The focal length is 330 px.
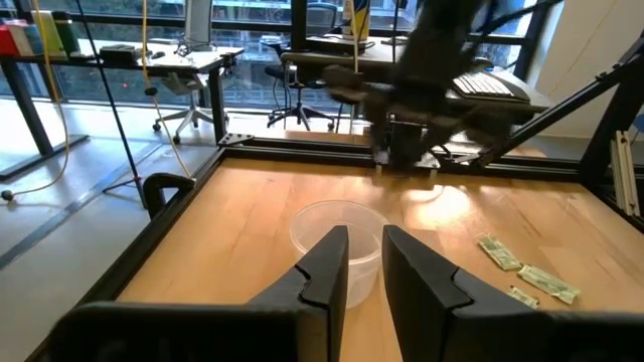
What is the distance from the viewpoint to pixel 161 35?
3014 mm

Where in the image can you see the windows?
(252,15)

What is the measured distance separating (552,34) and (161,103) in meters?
3.541

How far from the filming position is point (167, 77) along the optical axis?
249.6 cm

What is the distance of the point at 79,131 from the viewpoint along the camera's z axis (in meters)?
2.817

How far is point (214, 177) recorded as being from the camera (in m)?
0.585

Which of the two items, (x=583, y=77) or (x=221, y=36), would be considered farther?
(x=221, y=36)

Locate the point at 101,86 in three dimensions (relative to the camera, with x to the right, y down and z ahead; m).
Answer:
(-2.254, -0.984, 3.248)

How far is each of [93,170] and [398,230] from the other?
2.710 metres

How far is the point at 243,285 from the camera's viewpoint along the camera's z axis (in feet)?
1.233

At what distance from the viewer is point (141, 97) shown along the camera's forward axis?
3.259m

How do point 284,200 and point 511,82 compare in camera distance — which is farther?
point 511,82

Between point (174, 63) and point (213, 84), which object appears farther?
point (213, 84)

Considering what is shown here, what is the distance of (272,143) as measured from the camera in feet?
2.290

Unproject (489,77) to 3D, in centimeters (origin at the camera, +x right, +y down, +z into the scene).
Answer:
(54.3, -35.1, 106.4)

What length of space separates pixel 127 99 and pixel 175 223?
3456 mm

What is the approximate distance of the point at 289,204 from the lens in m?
0.527

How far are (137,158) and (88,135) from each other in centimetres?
75.2
